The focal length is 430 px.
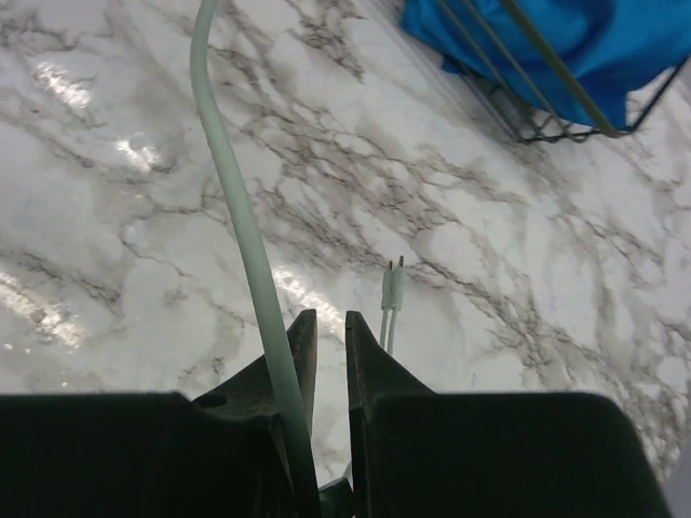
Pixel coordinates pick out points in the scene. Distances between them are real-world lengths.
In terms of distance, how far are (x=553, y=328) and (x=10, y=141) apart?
48.6cm

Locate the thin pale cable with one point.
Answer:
(233,183)

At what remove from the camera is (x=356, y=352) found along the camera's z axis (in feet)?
0.331

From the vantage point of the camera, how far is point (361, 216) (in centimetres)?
36.4

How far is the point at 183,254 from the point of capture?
31.5cm

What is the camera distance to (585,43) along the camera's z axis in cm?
30.7

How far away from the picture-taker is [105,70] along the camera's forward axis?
299 millimetres

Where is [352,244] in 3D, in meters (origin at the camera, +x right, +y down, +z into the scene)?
(0.003, -0.014, 0.361)

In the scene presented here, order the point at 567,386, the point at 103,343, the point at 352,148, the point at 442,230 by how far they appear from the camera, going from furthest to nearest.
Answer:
1. the point at 567,386
2. the point at 442,230
3. the point at 352,148
4. the point at 103,343

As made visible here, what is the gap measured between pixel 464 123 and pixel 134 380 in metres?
0.355

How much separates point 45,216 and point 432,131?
31.4 cm

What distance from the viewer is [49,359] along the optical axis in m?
0.285

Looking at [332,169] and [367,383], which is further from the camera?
[332,169]

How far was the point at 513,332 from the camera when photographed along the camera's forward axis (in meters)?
0.416

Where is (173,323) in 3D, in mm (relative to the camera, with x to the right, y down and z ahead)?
(-129, 46, 312)

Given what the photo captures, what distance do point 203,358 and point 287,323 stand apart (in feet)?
0.226

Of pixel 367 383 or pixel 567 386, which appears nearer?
pixel 367 383

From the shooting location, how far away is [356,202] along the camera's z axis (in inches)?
14.27
